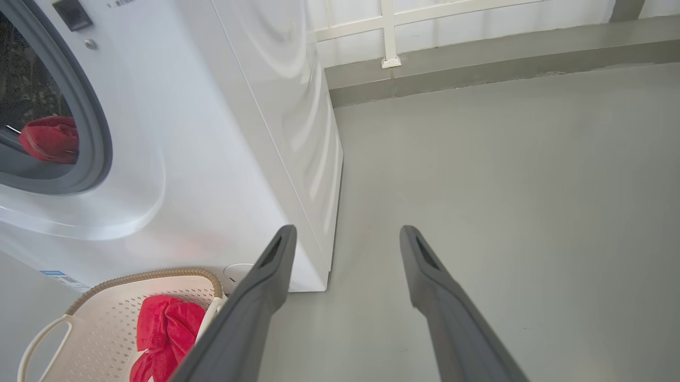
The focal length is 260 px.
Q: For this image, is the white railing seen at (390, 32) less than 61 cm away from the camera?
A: nope
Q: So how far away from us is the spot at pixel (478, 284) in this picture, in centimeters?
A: 46.4 cm
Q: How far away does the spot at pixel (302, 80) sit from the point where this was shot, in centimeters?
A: 44.4 cm
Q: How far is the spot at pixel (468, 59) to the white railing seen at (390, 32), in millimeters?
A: 313 mm
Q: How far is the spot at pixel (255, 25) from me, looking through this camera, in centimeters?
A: 28.6 cm
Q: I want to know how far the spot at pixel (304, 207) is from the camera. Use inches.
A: 15.8 in
